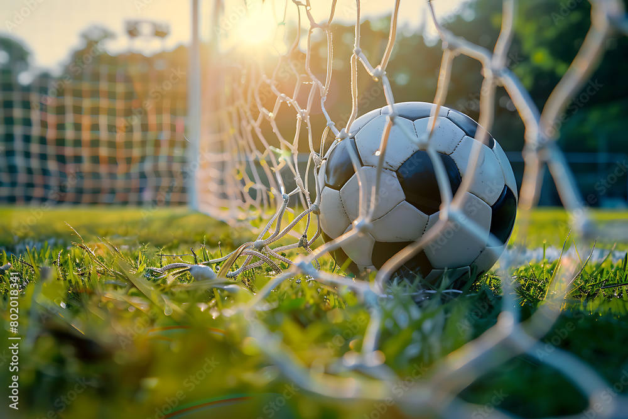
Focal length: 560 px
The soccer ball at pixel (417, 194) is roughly 21.8 cm across.
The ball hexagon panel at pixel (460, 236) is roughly 8.8 cm across.
